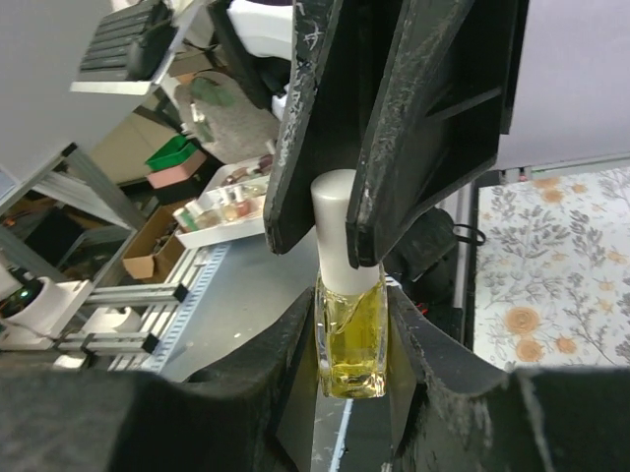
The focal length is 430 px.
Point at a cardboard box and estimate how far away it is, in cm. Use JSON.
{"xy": [150, 265], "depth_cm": 205.4}
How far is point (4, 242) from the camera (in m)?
1.706
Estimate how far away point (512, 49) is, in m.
0.139
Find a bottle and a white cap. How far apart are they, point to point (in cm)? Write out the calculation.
Bottle: pixel (349, 307), depth ~ 11.8 cm
White cap: pixel (346, 280), depth ~ 11.6 cm
Gap across the image ~ 0.8 cm
Depth gap = 11.8 - 11.6 = 0.2 cm
Total distance = sqrt(gap across the image**2 + depth gap**2) = sqrt(0.8**2 + 0.2**2) = 0.8 cm
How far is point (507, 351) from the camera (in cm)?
48.5
